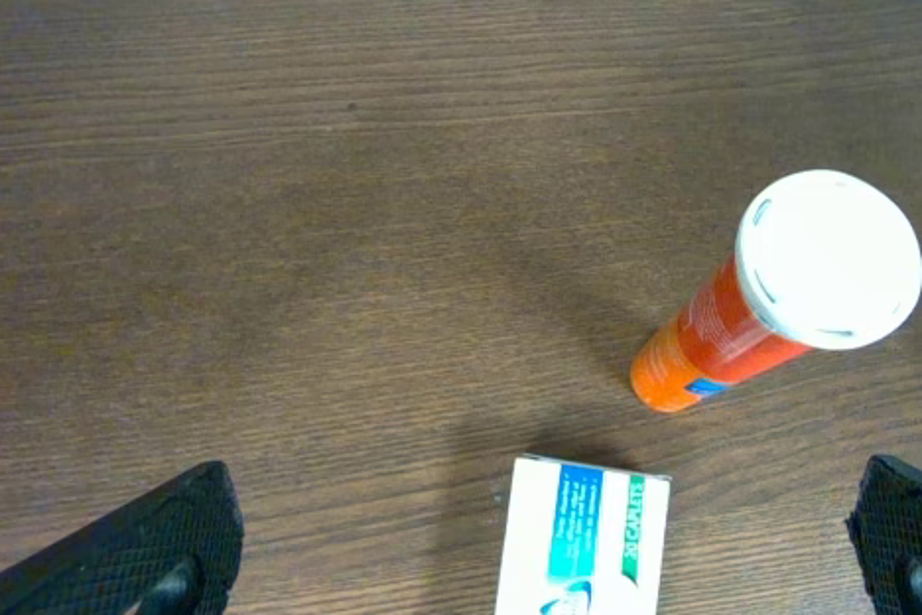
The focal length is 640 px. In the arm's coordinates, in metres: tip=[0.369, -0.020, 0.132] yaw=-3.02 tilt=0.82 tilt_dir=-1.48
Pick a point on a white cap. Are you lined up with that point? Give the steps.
White cap: at (830, 265)
Going straight down, the gripper lands at: (537, 503)
Gap right in the image ≈ 0.052 m
Gap up in the image ≈ 0.040 m
Image right, in the arm's axes = (cos(yaw), sin(yaw)) = (cos(-3.02), sin(-3.02)) = (-0.993, -0.121)
Image up, in the arm's axes = (-sin(yaw), cos(yaw)) = (0.121, -0.993)
Move = gap right * image right + gap up * image up = 0.052 * (-0.993, -0.121) + 0.040 * (0.121, -0.993) = (-0.047, -0.046) m
Goal = tip + move = (0.369, -0.020) + (-0.047, -0.046) = (0.322, -0.066) m
Distance to move = sqrt((-0.047)^2 + (-0.046)^2) = 0.066 m
Lined up (within 0.02 m)? 0.066 >= 0.02, so no
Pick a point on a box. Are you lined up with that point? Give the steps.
Box: at (584, 541)
Going straight down, the gripper lands at: (537, 503)
Gap right in the image ≈ 0.015 m
Gap up in the image ≈ -0.011 m
Image right, in the arm's axes = (cos(yaw), sin(yaw)) = (cos(-3.02), sin(-3.02)) = (-0.993, -0.121)
Image up, in the arm's axes = (-sin(yaw), cos(yaw)) = (0.121, -0.993)
Move = gap right * image right + gap up * image up = 0.015 * (-0.993, -0.121) + (-0.011) * (0.121, -0.993) = (-0.016, 0.009) m
Goal = tip + move = (0.369, -0.020) + (-0.016, 0.009) = (0.353, -0.011) m
Distance to move = sqrt((-0.016)^2 + 0.009^2) = 0.018 m
Lined up (within 0.02 m)? 0.018 < 0.02, so yes
